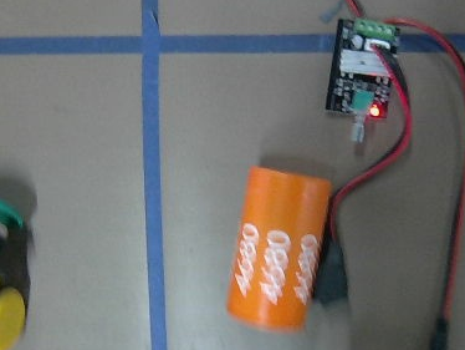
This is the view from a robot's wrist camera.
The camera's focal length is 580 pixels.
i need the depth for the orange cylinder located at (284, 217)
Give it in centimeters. 30.8 cm
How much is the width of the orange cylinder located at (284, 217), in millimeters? 46 mm
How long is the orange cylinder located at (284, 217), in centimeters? 8.6 cm
